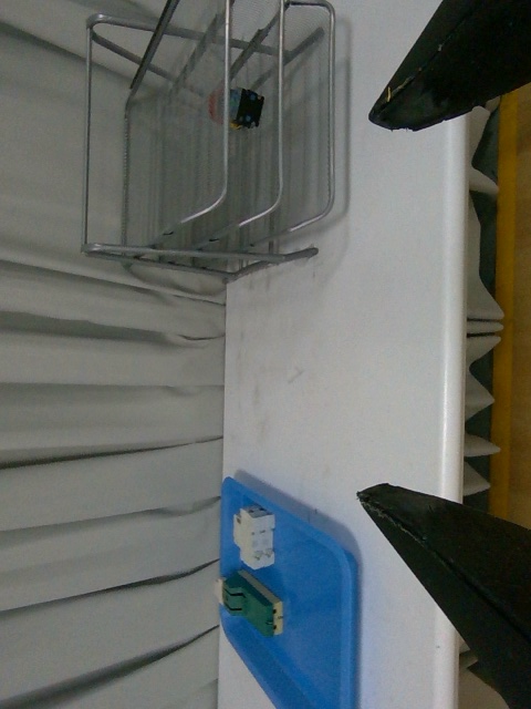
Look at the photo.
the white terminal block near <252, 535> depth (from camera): 62cm
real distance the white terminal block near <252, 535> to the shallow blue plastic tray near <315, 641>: 15cm
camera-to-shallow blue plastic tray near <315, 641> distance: 55cm
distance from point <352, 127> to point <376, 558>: 47cm
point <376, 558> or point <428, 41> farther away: Point <376, 558>
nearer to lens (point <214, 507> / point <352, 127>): Point <352, 127>
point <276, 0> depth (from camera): 59cm
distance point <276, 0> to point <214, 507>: 76cm
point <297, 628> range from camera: 58cm
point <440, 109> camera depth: 9cm
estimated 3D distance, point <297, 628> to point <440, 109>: 64cm
